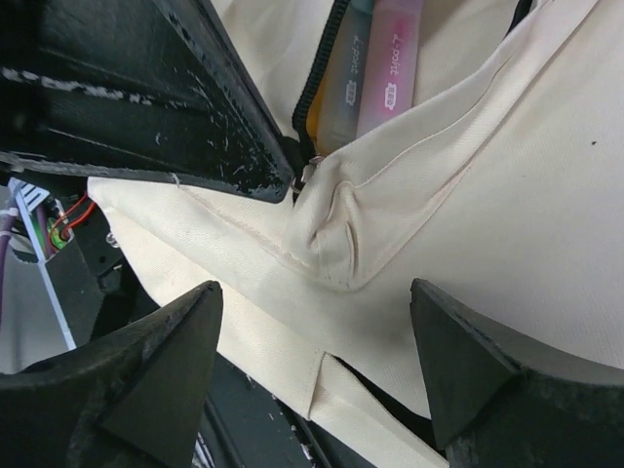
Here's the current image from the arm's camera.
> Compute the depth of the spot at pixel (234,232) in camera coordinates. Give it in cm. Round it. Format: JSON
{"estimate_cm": 20}
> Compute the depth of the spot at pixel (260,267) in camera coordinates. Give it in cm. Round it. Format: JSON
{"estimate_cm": 19}
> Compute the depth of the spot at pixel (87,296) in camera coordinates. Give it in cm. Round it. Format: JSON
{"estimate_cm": 33}
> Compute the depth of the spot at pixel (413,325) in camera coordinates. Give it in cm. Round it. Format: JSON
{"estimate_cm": 14}
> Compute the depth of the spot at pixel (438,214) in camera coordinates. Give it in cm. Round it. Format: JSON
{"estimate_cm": 16}
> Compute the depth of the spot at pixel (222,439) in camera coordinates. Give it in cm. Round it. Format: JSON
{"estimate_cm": 27}
